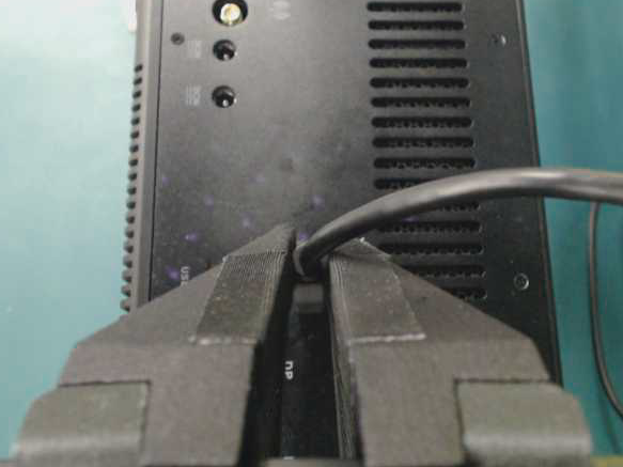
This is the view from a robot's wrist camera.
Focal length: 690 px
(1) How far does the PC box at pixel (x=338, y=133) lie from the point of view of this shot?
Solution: Around 19.8 cm.
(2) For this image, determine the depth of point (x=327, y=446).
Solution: 18.2 cm, roughly.
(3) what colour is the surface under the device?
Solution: teal / blue-green
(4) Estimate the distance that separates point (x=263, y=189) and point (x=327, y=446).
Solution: Straight line: 7.1 cm.
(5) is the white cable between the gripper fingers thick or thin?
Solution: that cable is black, not white; fairly thick
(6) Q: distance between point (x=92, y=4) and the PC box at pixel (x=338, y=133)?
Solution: ~25.9 cm
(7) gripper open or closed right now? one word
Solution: closed
